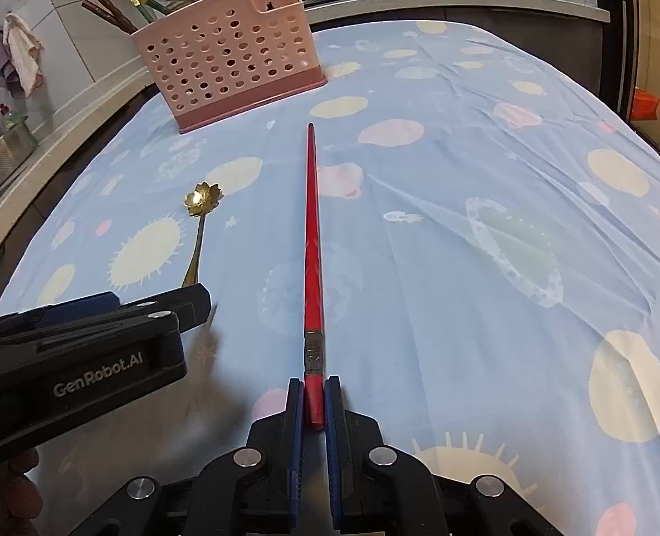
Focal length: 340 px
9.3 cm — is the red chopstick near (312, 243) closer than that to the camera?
No.
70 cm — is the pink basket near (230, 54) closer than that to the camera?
Yes.
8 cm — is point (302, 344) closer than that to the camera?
No.
